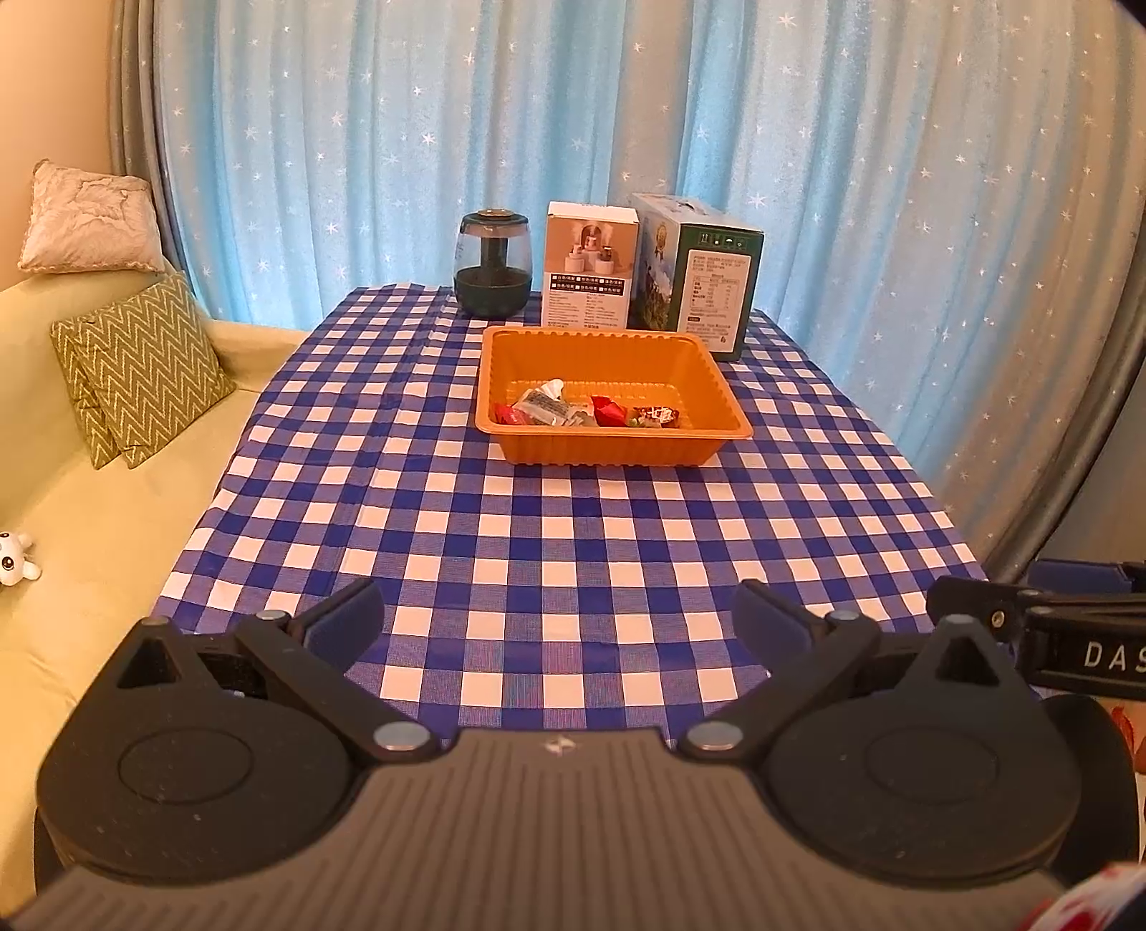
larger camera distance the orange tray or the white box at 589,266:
the white box
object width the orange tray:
27 centimetres
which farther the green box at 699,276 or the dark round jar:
the dark round jar
